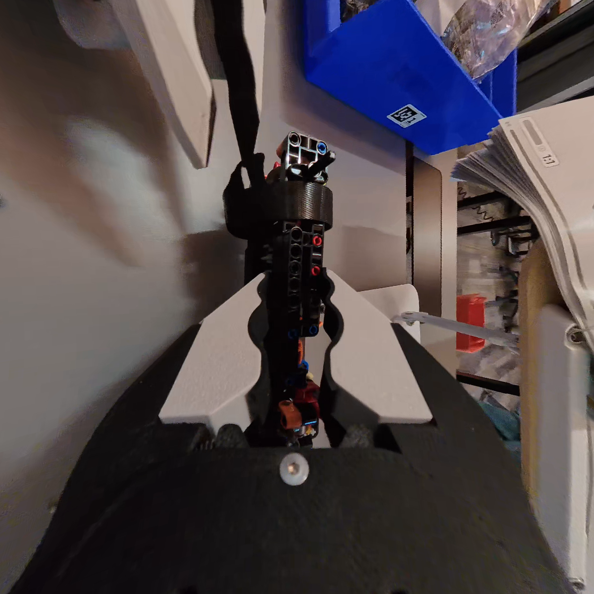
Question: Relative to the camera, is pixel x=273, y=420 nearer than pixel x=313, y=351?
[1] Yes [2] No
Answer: [1] Yes

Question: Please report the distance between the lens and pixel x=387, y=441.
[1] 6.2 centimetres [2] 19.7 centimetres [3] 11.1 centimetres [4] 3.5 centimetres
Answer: [1] 6.2 centimetres

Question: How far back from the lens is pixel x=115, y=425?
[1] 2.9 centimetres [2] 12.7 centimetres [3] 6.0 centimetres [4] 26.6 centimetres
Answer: [3] 6.0 centimetres

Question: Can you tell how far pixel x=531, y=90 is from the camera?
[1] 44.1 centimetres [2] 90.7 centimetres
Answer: [1] 44.1 centimetres

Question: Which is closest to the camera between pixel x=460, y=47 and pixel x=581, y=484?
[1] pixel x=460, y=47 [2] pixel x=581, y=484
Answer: [2] pixel x=581, y=484

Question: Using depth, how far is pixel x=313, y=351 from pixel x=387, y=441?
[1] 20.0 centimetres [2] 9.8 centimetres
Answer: [1] 20.0 centimetres

